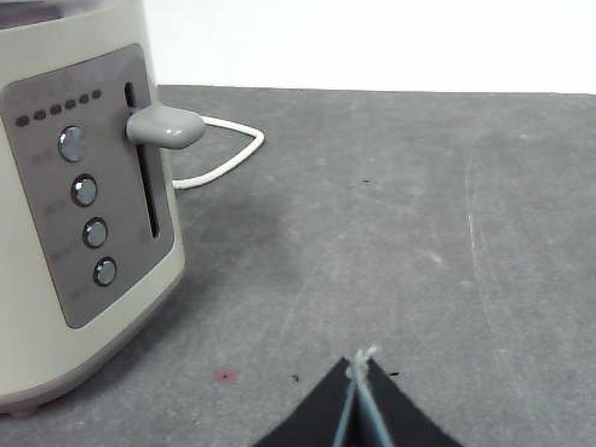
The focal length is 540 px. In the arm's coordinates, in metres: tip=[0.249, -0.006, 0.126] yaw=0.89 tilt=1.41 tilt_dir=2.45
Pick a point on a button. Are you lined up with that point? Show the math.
Button: at (72, 143)
Going straight down, the gripper lands: below the image
Offset right in the image ≈ -0.118 m
Offset up in the image ≈ 0.112 m
Image right, in the arm's axes = (cos(yaw), sin(yaw)) = (cos(0.89), sin(0.89)) = (0.629, 0.777)
Image up, in the arm's axes = (-sin(yaw), cos(yaw)) = (-0.777, 0.629)
Move = offset right · image right + offset up · image up = -0.118 · (0.629, 0.777) + 0.112 · (-0.777, 0.629) = (-0.161, -0.021) m
Goal = tip + move = (0.249, -0.006) + (-0.161, -0.021) = (0.088, -0.027) m
Distance to move = √((-0.161)² + (-0.021)²) = 0.162 m
Lined up (within 0.02 m)? 0.162 ≥ 0.02, so no
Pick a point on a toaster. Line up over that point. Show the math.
Toaster: at (78, 248)
Going straight down, the gripper lands: below the image
Offset right in the image ≈ -0.121 m
Offset up in the image ≈ 0.103 m
Image right, in the arm's axes = (cos(yaw), sin(yaw)) = (cos(0.89), sin(0.89)) = (0.629, 0.777)
Image up, in the arm's axes = (-sin(yaw), cos(yaw)) = (-0.777, 0.629)
Move = offset right · image right + offset up · image up = -0.121 · (0.629, 0.777) + 0.103 · (-0.777, 0.629) = (-0.156, -0.029) m
Goal = tip + move = (0.249, -0.006) + (-0.156, -0.029) = (0.093, -0.035) m
Distance to move = √((-0.156)² + (-0.029)²) = 0.159 m
Lined up before moving (within 0.02 m)? 0.159 ≥ 0.02, so no
